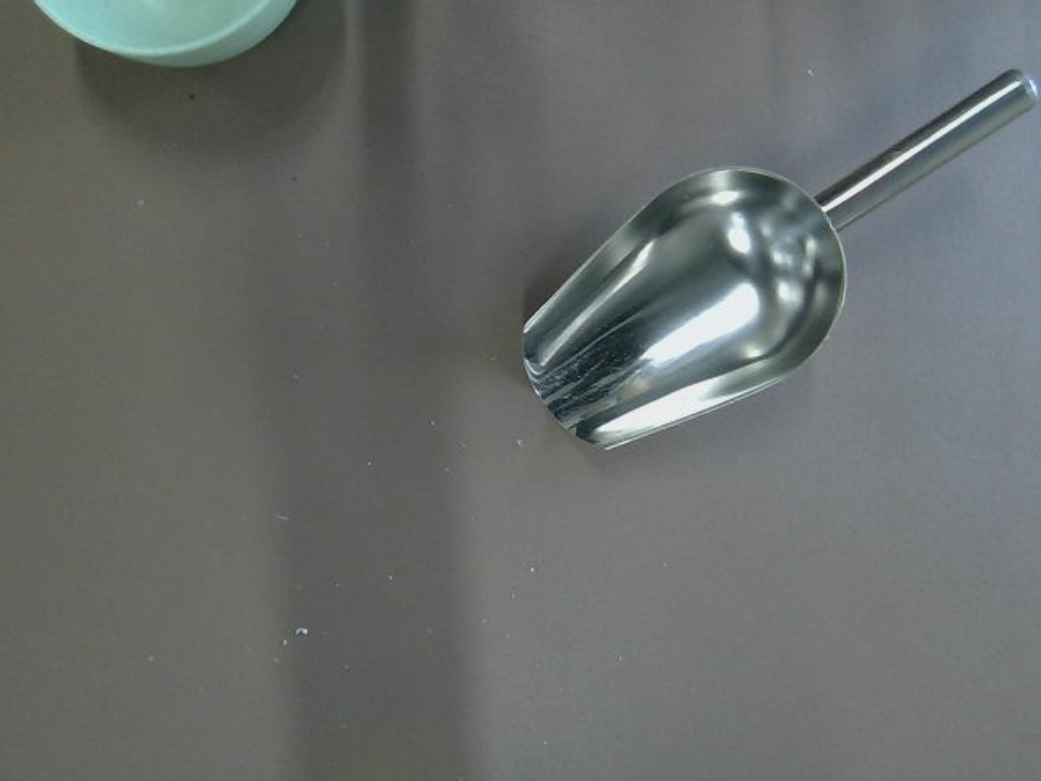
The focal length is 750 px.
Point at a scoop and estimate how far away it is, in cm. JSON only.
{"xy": [693, 309], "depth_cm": 33.9}
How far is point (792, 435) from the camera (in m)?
0.361
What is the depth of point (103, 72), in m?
0.371
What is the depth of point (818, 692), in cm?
36.4
